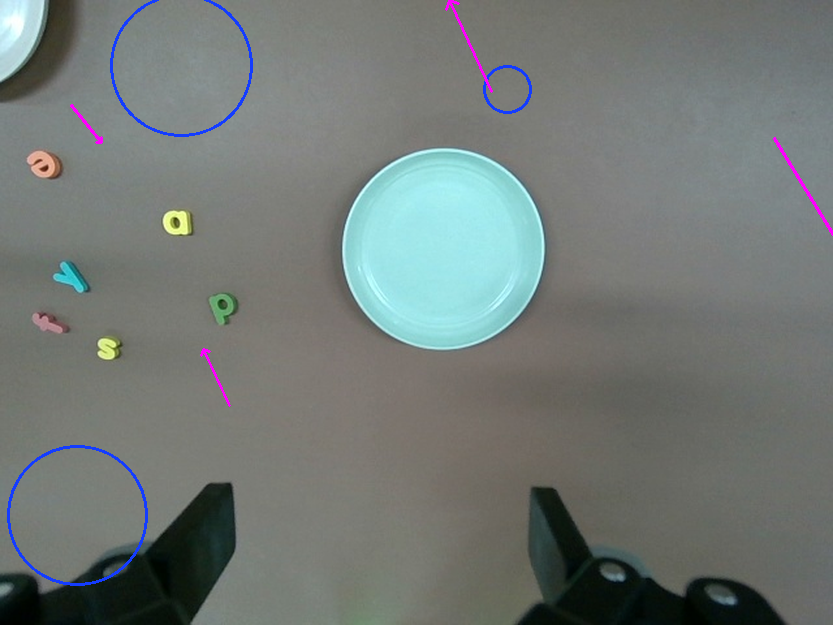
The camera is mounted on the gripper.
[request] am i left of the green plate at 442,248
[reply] Yep
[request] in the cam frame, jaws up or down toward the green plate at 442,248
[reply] The gripper, to aim squarely at the green plate at 442,248, must move in the image up.
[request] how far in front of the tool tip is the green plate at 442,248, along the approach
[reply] The fingertips would draw even with the green plate at 442,248 after a forward move of 363 mm.
